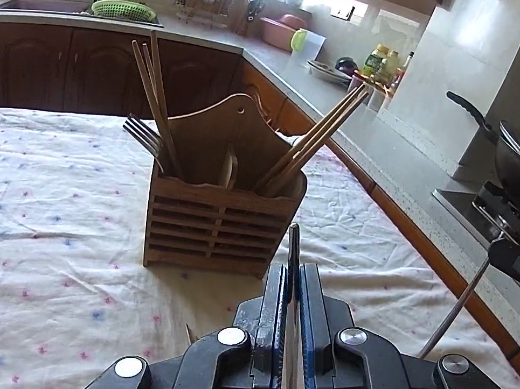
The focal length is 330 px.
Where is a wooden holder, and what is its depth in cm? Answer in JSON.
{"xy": [207, 227], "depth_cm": 31.8}
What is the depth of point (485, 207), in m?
0.69
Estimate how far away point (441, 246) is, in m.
0.54
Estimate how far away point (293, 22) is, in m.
1.67
